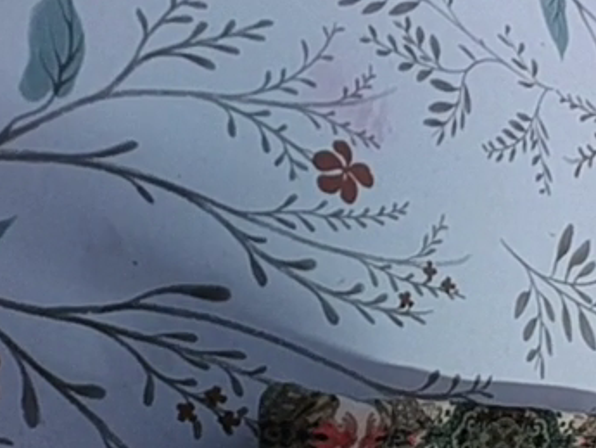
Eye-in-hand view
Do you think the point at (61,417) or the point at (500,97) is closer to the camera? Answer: the point at (61,417)
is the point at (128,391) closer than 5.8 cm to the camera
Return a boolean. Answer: false
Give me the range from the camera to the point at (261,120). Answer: approximately 12.6 cm
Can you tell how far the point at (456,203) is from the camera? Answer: approximately 14.6 cm
